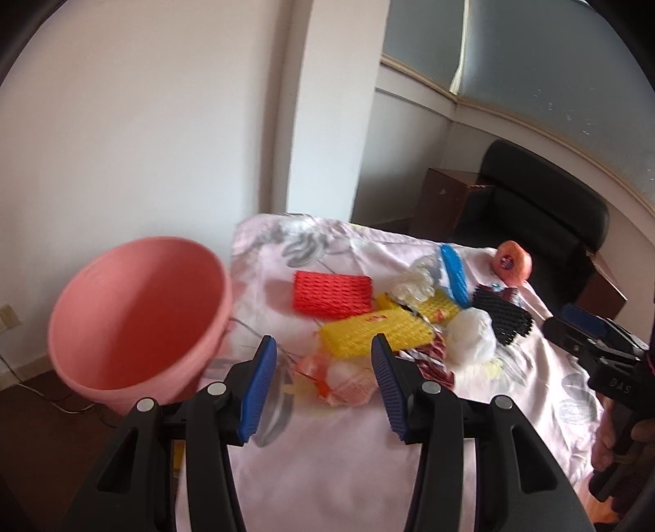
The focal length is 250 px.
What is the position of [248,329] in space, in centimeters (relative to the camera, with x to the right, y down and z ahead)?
(-7.5, 5.0, 23.0)

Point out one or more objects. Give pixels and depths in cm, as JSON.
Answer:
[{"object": "pink bin", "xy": [135, 323], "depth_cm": 29.4}, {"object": "pinkish wrapper", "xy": [344, 381], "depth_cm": 17.3}]

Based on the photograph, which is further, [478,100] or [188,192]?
[478,100]

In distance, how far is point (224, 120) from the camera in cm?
54.2

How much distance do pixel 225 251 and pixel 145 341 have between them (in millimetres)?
525

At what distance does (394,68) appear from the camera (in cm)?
81.6

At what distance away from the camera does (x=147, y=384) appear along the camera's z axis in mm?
136

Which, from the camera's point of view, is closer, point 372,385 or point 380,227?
point 372,385

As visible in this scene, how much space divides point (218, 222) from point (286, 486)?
2.419 ft

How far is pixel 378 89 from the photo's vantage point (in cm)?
88.2

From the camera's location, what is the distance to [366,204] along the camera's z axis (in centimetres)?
132.8

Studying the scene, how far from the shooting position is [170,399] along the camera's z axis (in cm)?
16.4

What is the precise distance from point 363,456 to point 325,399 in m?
0.056

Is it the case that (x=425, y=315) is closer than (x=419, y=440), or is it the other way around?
(x=419, y=440)

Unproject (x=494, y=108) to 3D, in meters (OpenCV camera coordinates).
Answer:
(1.023, -1.028, 1.015)

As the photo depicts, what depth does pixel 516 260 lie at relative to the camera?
1.139 ft

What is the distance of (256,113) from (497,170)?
1.181 meters

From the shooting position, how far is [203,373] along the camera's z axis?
18.4 centimetres
